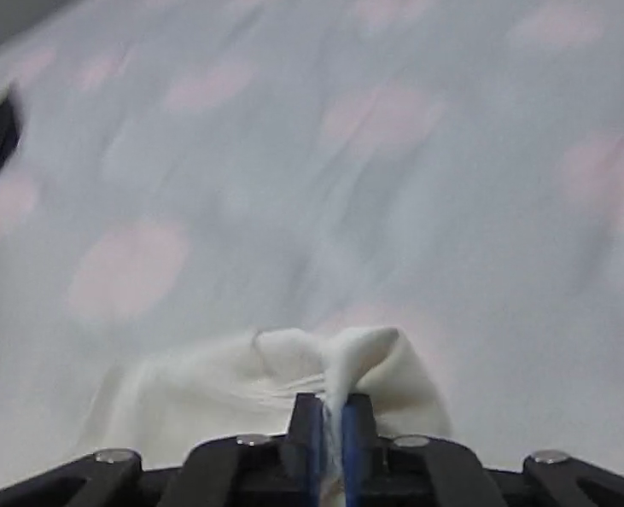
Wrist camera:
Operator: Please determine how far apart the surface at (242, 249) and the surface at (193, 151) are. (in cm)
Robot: 11.4 centimeters
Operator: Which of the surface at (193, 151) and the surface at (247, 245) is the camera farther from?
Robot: the surface at (193, 151)
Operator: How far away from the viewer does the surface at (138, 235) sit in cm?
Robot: 36.5 centimeters
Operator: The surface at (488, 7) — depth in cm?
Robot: 49.6 centimeters
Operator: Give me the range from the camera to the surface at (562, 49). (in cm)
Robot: 42.4 centimeters
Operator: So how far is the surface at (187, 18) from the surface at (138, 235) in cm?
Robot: 34.4 centimeters
